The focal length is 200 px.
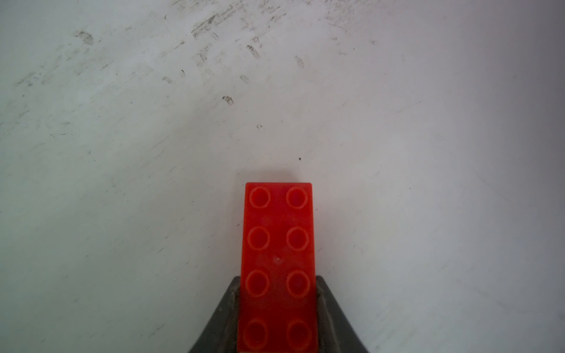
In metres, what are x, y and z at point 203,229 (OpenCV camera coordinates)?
(-0.042, 0.029, 0.110)

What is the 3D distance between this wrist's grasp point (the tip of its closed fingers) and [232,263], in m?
0.027

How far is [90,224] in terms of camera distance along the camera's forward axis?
0.115 meters

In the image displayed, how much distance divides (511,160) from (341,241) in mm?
101

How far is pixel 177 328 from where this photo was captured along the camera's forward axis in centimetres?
9.8

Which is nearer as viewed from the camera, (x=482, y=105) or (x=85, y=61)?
(x=482, y=105)

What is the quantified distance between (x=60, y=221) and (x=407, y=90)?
0.222 metres

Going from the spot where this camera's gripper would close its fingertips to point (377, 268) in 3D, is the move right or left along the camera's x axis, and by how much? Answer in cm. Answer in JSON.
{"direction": "right", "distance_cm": 4.9}

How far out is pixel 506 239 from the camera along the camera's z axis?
0.097m

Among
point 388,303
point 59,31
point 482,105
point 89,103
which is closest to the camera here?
point 388,303

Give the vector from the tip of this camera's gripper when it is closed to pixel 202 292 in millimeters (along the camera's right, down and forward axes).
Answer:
(-40, 7, 6)

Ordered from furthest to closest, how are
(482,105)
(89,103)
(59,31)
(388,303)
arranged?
(59,31)
(89,103)
(482,105)
(388,303)

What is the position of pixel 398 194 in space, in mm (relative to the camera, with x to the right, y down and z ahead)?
(64, 10, 106)

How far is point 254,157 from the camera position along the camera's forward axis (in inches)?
4.65

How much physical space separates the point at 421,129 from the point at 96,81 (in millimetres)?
220

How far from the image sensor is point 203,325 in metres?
0.098

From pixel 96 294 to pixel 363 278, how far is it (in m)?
0.139

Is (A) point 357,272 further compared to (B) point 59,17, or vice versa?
(B) point 59,17

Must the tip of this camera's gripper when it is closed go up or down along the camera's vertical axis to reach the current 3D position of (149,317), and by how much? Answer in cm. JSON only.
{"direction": "down", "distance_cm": 1.8}

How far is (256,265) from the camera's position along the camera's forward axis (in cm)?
8.6

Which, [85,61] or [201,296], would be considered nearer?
[201,296]

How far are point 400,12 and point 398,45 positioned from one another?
0.091ft

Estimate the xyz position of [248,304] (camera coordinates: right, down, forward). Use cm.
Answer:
(-1.3, 5.0, 8.2)

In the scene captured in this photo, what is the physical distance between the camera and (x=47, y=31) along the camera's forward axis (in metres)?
0.161

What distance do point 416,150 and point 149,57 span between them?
0.188 metres

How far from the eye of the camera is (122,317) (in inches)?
3.99

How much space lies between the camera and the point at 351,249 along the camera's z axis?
0.101m
